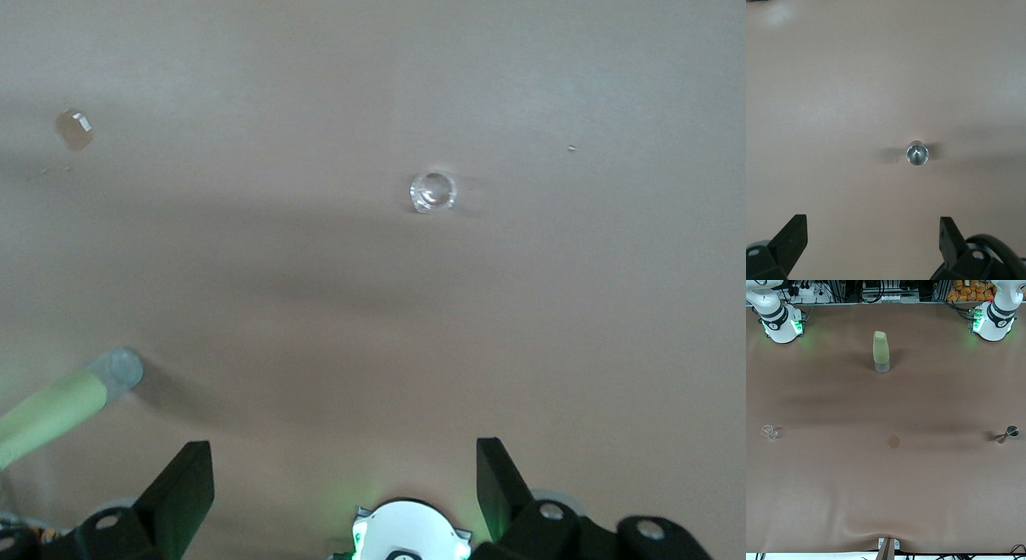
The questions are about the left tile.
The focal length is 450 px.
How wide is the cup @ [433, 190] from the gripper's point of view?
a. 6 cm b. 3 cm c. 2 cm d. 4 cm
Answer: a
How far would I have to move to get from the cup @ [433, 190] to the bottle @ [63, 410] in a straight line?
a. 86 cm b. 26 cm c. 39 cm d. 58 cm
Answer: d
